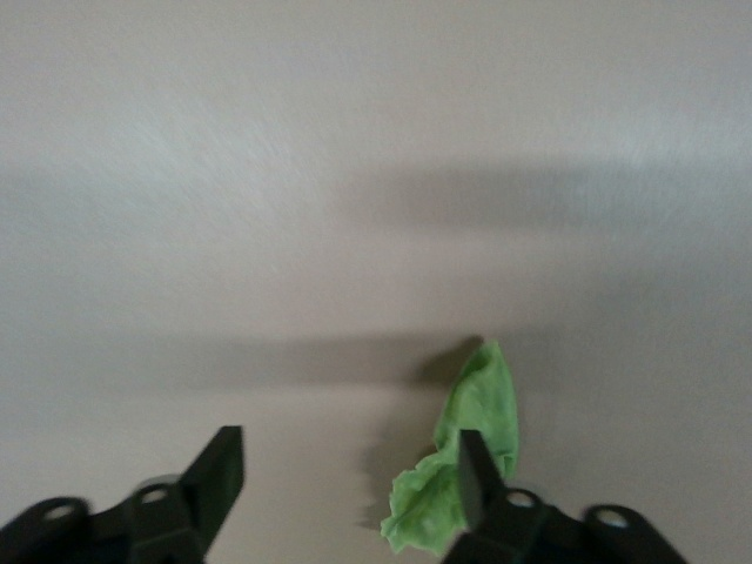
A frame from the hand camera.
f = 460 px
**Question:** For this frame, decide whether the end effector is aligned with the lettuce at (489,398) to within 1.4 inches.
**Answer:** Nope.

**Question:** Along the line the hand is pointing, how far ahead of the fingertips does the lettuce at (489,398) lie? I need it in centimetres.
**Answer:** About 4.7 centimetres.

